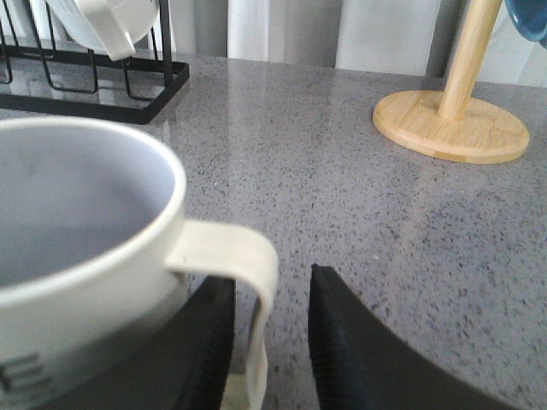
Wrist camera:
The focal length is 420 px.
1. How much more forward travel do the fingers need to be level with the blue mug at (528, 13), in millimetres?
252
2. Work out how far the gripper fingertips are from the cup at (108, 26). Answer in millimetres.
261
3. Side offset from my fingertips to the blue mug at (528, 13), in millimetres?
right: 197
